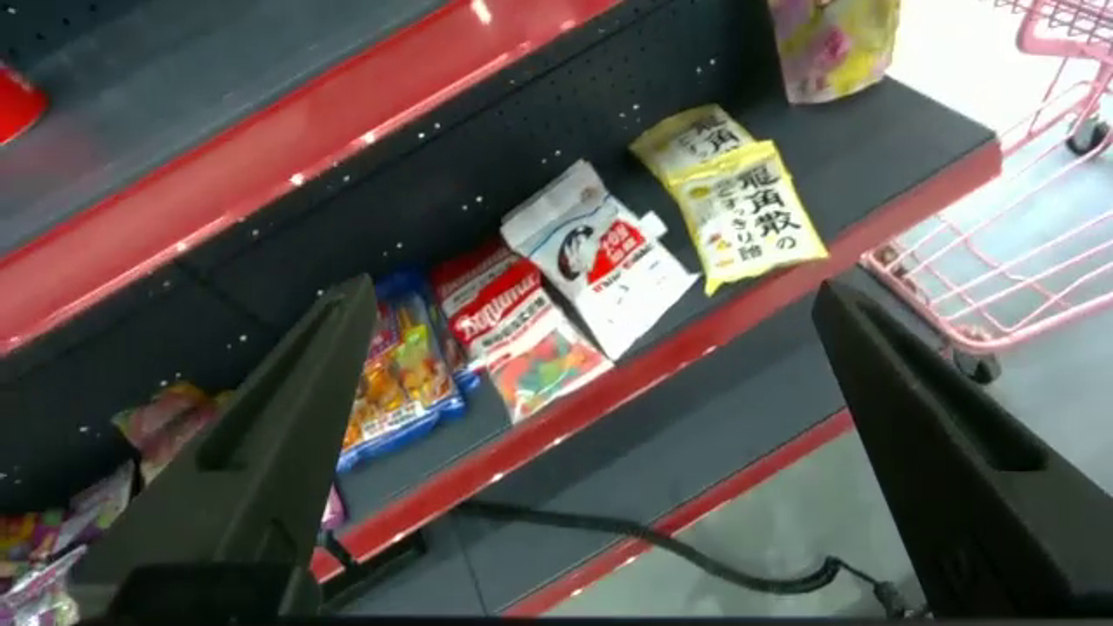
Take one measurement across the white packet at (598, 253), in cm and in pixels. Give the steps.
Actual size: about 12.6 cm
Opposite edges: (559, 290), (637, 218)
Size in the image = sqrt((637 - 559)^2 + (290 - 218)^2) = 106 px
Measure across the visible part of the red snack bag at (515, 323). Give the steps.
Actual size: about 11.3 cm
Opposite edges: (469, 354), (551, 300)
Size in the image = sqrt((551 - 469)^2 + (354 - 300)^2) = 98 px
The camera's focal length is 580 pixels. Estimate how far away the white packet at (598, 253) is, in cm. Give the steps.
Distance from the camera = focal length * actual size / size in the image = 580 * 12.6 / 106 = 68.9 cm
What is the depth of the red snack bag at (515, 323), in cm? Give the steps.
Distance from the camera = focal length * actual size / size in the image = 580 * 11.3 / 98 = 66.9 cm
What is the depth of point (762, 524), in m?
0.96
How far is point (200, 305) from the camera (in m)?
0.70
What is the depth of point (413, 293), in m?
0.74
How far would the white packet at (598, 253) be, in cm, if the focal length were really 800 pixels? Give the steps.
Distance from the camera = focal length * actual size / size in the image = 800 * 12.6 / 106 = 95.1 cm
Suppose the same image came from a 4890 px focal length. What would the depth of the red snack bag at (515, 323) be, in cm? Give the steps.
Distance from the camera = focal length * actual size / size in the image = 4890 * 11.3 / 98 = 563.8 cm
